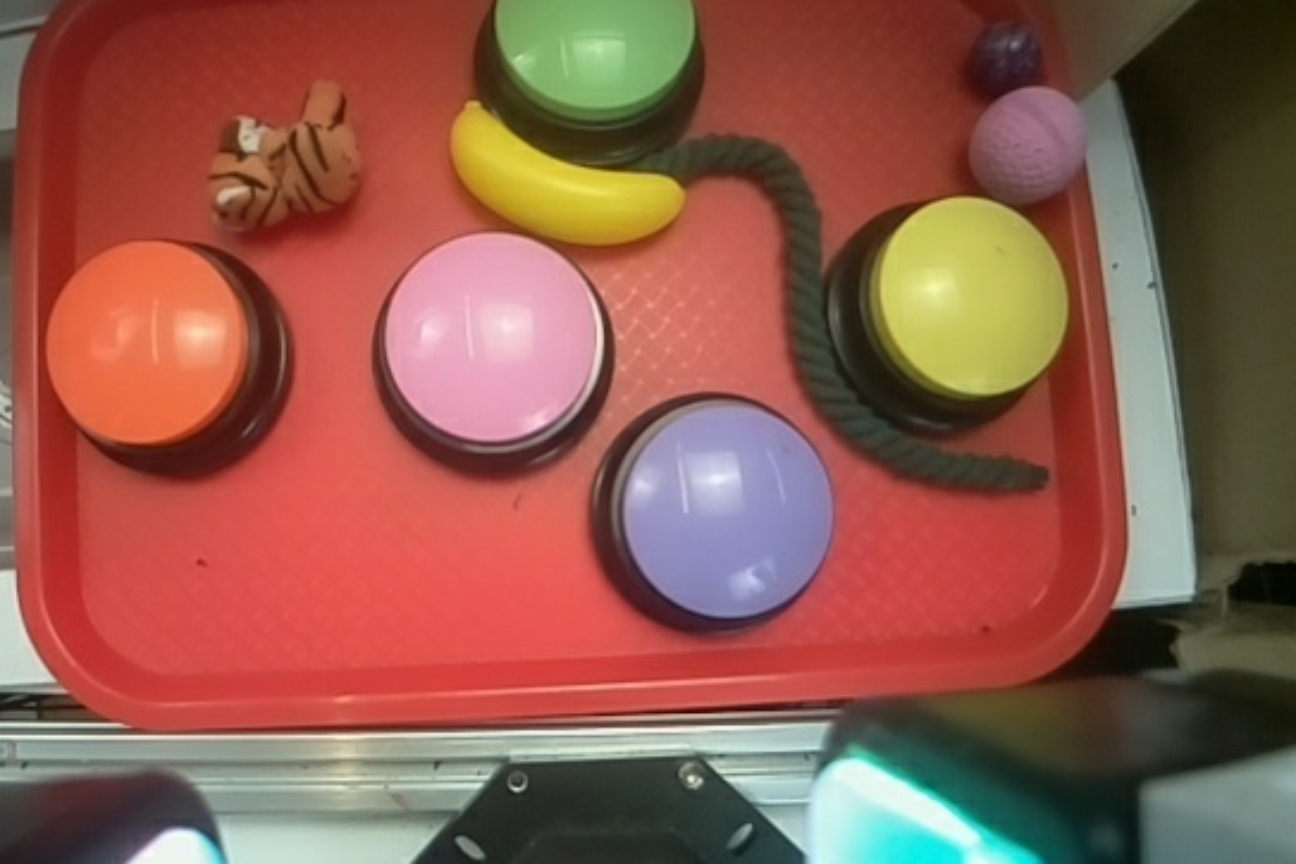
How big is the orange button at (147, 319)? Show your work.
Actual size ~ 7.1 cm
Endpoints: (147, 242), (147, 445)
Size in pixels = 445 - 242 = 203 px
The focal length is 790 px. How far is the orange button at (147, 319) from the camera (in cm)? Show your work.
Distance = focal length * actual size / size in pixels = 790 * 7.1 / 203 = 27.6 cm
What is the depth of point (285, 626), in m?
0.290
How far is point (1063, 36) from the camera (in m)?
0.289
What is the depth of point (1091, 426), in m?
0.291
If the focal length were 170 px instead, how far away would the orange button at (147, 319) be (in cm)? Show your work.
Distance = focal length * actual size / size in pixels = 170 * 7.1 / 203 = 5.9 cm
